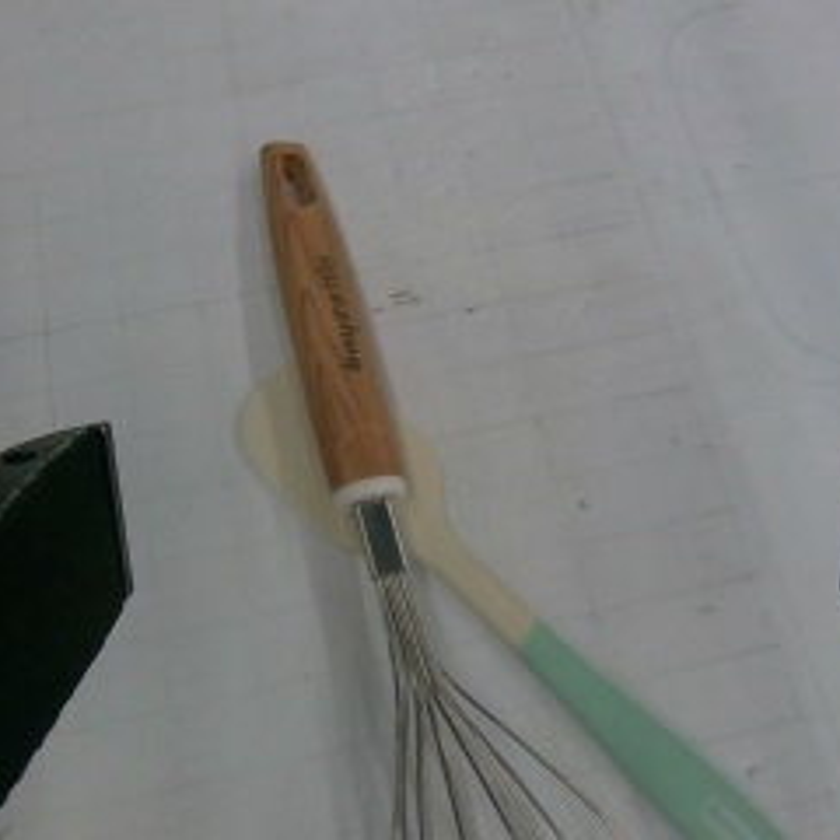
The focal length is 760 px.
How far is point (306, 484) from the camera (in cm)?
22.1
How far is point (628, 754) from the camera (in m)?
0.198
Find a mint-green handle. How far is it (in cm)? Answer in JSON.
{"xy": [698, 799], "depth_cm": 19.5}
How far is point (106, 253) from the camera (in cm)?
24.4
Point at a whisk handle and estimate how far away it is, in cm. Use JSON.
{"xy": [334, 337], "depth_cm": 21.3}
